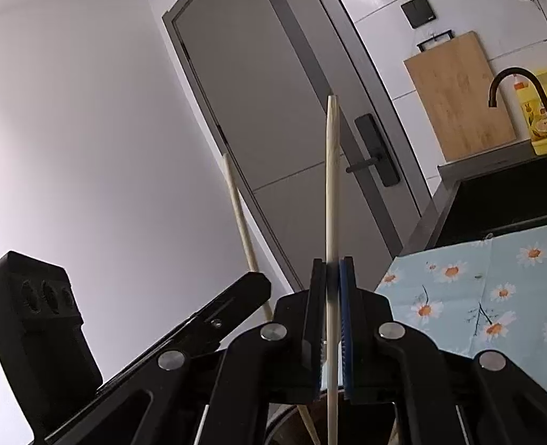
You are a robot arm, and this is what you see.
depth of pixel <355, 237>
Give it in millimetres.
Roughly 1388 mm.
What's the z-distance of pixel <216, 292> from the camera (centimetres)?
157.4 cm.
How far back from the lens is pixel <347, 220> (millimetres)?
Around 1373 mm.
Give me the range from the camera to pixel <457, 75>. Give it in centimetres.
Somewhere near 78.9 cm.
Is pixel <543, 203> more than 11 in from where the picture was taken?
yes
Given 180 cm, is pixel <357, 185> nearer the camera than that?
yes
